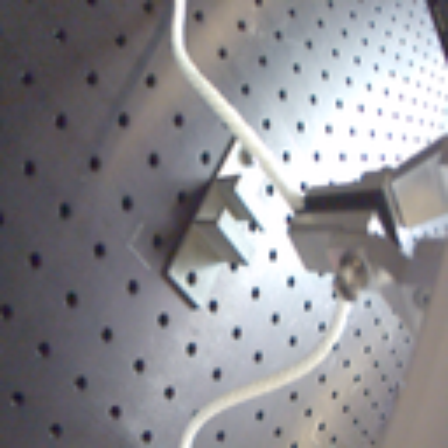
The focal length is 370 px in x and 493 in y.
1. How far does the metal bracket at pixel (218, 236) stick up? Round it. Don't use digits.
One inch.
